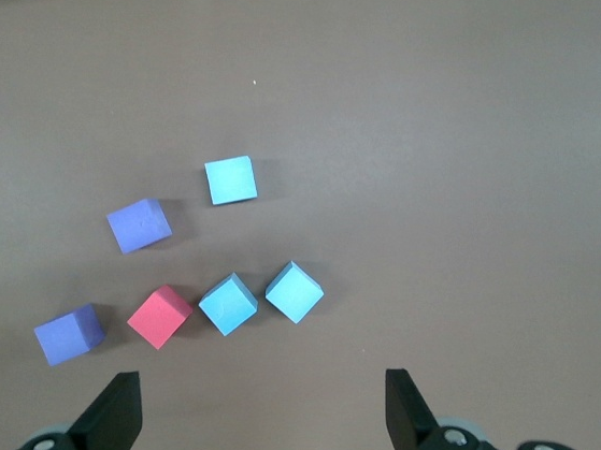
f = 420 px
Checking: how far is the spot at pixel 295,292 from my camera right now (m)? 0.597m.
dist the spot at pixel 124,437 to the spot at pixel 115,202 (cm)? 55.9cm.
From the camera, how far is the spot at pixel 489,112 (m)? 0.647m.
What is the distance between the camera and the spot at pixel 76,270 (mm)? 635mm.
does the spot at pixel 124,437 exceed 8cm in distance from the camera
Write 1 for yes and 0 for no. 1
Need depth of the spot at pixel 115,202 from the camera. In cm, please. 63.2cm.
